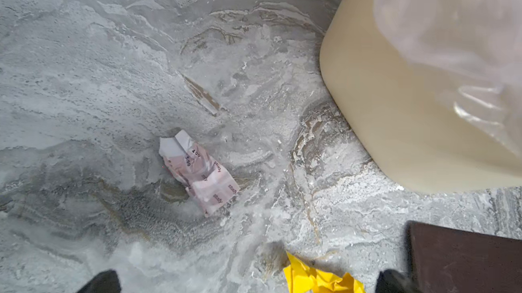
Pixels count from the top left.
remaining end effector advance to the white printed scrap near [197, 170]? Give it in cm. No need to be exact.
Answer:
13 cm
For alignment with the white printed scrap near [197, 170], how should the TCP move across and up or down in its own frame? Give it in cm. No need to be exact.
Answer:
4 cm left, 4 cm down
